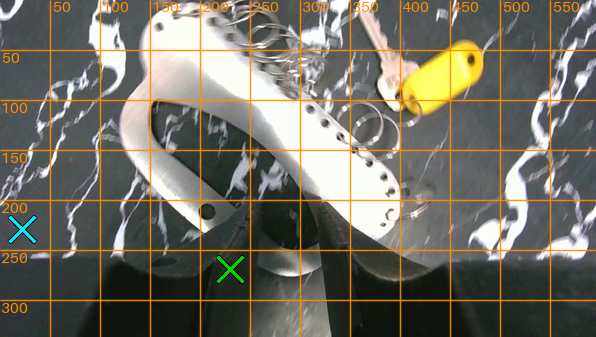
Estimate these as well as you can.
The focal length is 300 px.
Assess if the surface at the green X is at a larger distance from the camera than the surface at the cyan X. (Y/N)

N.

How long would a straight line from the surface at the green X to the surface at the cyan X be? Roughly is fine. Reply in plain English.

Roughly 13 centimeters.

